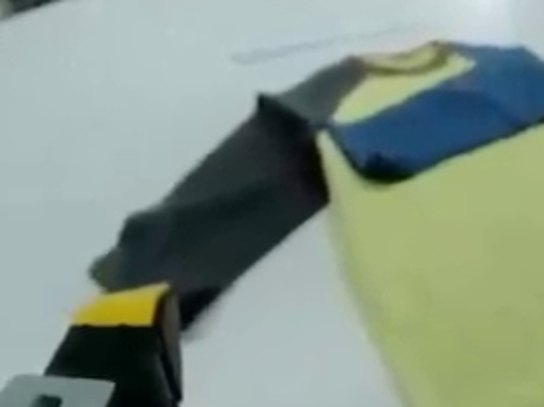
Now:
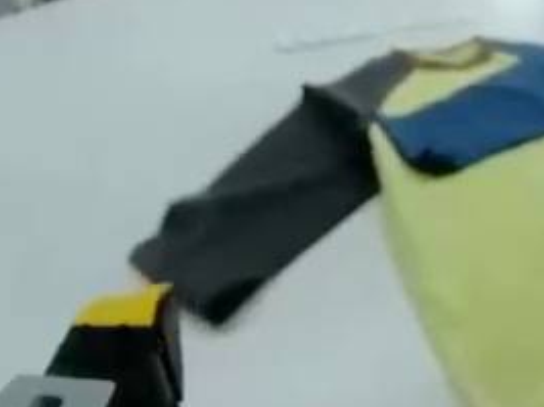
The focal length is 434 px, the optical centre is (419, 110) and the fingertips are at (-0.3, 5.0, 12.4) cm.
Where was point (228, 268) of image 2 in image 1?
[185, 279]
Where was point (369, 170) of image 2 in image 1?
[319, 179]
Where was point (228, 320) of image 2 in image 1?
[186, 329]
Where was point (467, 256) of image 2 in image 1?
[417, 263]
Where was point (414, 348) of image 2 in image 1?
[363, 357]
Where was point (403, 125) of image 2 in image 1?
[354, 133]
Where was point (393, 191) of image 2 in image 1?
[342, 199]
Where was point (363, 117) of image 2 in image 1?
[312, 126]
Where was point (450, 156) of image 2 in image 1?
[401, 163]
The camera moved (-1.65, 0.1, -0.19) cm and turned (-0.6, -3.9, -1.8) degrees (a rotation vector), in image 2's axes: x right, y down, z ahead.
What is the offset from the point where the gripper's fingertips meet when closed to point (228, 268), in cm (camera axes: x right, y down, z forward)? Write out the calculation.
Same point in image 1: (185, 279)
Lens distortion: too large to triangulate
Depth ≈ 24.7 cm
Right of the camera ≈ -12.3 cm
Down from the camera ≈ 10.3 cm
From the fingertips = (right, down, depth) - fingertips = (-12.3, 10.3, 24.7) - (-0.3, 5.0, 12.4) = (-12.0, 5.3, 12.3) cm
Between the fingers? no
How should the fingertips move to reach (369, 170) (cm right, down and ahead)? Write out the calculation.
Same point in image 1: (319, 179)
Lens distortion: too large to triangulate
Depth ≈ 34.4 cm
Right of the camera = (x - centre x) * depth / focal length = (369 - 419) * 34.4 / 434 = -4.0 cm
Down from the camera = (y - centre y) * depth / focal length = (170 - 110) * 34.4 / 434 = 4.8 cm
From the fingertips = (right, down, depth) - fingertips = (-4.0, 4.8, 34.4) - (-0.3, 5.0, 12.4) = (-3.7, -0.2, 22.0) cm
Between the fingers? no
